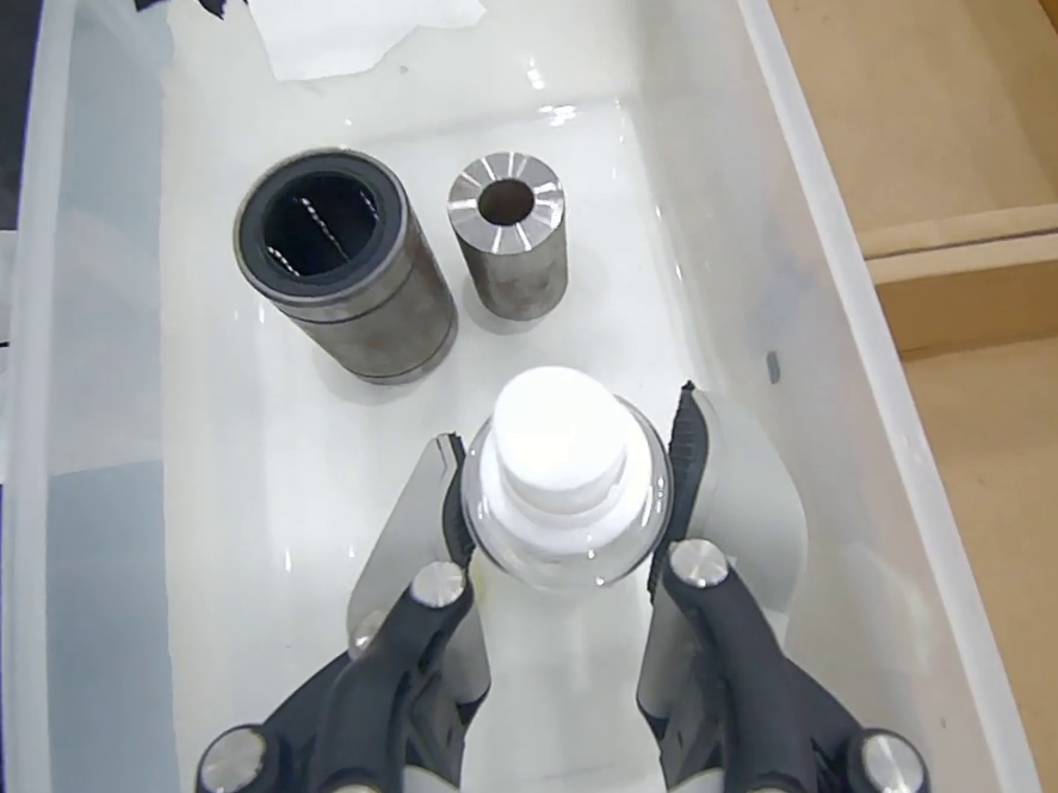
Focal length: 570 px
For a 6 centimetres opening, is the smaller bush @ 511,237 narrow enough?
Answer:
Yes
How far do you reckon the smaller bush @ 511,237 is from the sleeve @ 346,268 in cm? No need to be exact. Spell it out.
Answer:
Five centimetres
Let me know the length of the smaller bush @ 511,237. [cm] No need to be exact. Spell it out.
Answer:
Six centimetres
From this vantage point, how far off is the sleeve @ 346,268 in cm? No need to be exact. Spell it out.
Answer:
Sixteen centimetres
